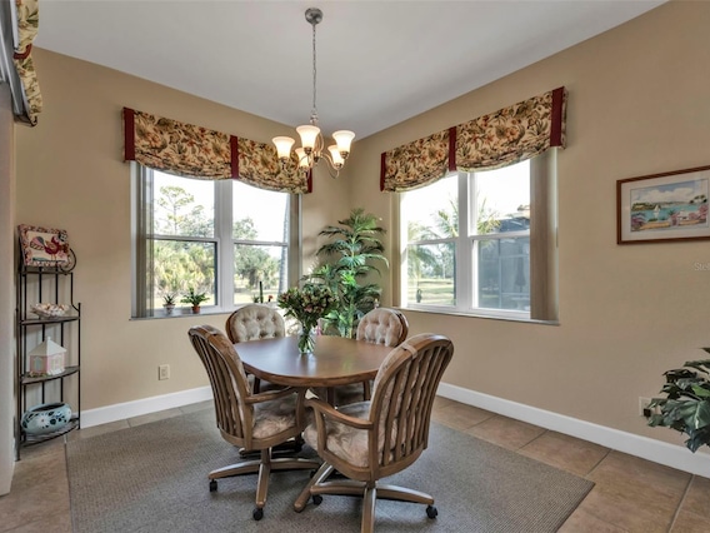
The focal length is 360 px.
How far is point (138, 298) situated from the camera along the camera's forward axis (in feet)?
10.4

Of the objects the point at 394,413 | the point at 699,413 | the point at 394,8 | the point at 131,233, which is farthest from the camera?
the point at 131,233

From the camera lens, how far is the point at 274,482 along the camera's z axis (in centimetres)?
213

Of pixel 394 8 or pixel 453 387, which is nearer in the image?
pixel 394 8

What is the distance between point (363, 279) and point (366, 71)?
7.91 feet

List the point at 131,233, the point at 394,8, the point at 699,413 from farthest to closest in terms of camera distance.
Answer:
the point at 131,233 → the point at 394,8 → the point at 699,413

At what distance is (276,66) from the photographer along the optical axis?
304cm

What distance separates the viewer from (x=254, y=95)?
11.5 feet

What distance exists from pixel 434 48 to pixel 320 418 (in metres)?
2.82

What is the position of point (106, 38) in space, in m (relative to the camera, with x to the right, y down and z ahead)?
(-1.87, -1.72, 2.60)

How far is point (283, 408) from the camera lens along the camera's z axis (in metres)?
2.04

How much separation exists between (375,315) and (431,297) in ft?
4.76

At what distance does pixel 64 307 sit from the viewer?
8.64ft

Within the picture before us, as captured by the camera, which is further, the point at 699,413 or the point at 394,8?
the point at 394,8

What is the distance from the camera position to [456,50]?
289 centimetres

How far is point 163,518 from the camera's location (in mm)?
1788

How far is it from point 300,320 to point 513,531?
157cm

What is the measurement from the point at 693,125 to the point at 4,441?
4.60 metres

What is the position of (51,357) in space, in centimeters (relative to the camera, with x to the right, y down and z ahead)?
(-219, 65, 247)

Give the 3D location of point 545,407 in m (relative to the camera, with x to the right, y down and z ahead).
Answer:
(1.56, 1.15, 3.00)

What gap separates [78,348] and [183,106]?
2.37 m

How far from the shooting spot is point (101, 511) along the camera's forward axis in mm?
1833

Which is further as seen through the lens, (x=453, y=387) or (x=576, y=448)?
(x=453, y=387)
